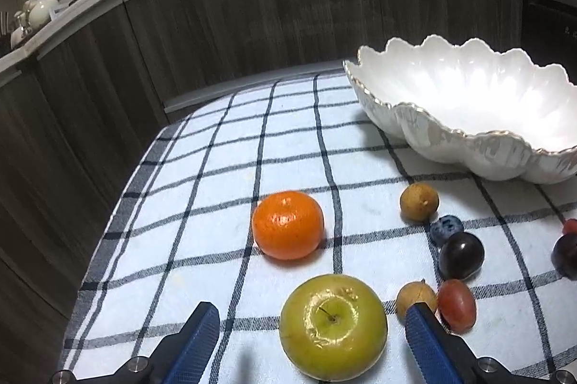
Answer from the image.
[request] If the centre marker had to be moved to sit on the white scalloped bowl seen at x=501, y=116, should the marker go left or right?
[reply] right
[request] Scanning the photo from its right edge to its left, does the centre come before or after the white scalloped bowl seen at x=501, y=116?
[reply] after
